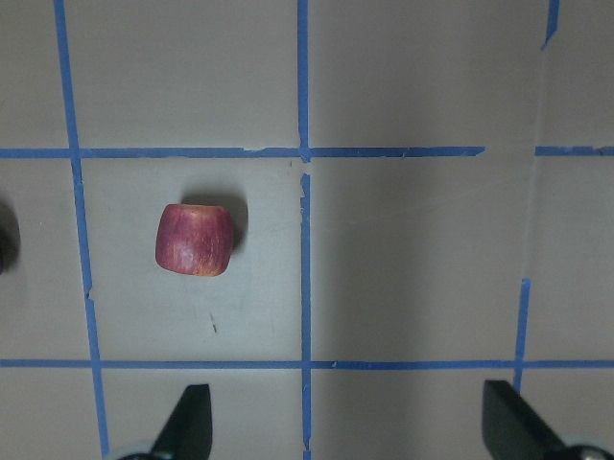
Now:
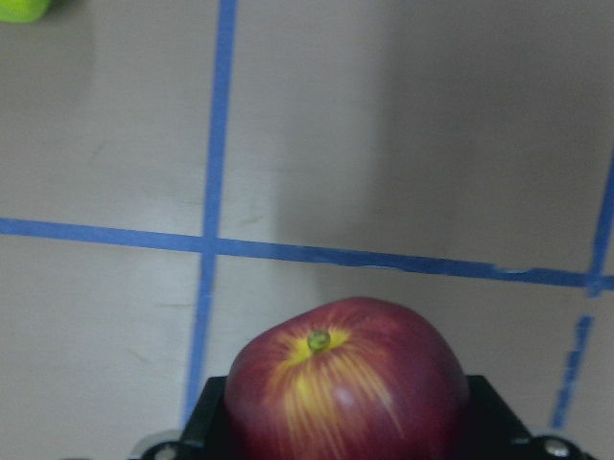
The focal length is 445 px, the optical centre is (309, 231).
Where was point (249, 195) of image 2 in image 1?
[92, 120]
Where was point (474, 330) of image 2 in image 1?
[238, 189]
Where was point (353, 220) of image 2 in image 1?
[154, 129]
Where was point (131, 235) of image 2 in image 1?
[30, 151]
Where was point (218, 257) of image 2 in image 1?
[81, 160]
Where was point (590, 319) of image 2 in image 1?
[307, 176]
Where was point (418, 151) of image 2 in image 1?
[184, 84]
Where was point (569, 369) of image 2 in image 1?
[302, 208]
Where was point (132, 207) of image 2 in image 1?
[28, 135]
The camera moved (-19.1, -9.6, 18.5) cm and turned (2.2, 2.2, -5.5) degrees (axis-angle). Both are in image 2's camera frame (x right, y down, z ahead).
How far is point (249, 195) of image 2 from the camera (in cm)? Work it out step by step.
In image 1: (92, 120)
Lens distortion: small
Corrected for the turn = (92, 120) rotated by (-2.2, -2.2, 5.5) degrees = (84, 115)
Shift in x = 84 - 249 = -165 px
Pixels from centre = 84 - 309 = -225 px
Depth = (focal length * move right - pixels from centre * move ahead) / shift = (445 * (-19.1) - (-225) * 18.5) / (-165) = (-8499.5 - (-4162.5)) / (-165) = -4337 / (-165) = 26.3 cm
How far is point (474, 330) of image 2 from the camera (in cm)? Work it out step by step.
In image 1: (238, 189)
Lens distortion: small
Corrected for the turn = (238, 189) rotated by (-2.2, -2.2, 5.5) degrees = (224, 198)
Shift in x = 224 - 474 = -250 px
Pixels from centre = 224 - 309 = -85 px
Depth = (focal length * move right - pixels from centre * move ahead) / shift = (445 * (-19.1) - (-85) * 18.5) / (-250) = (-8499.5 - (-1572.5)) / (-250) = -6927 / (-250) = 27.7 cm
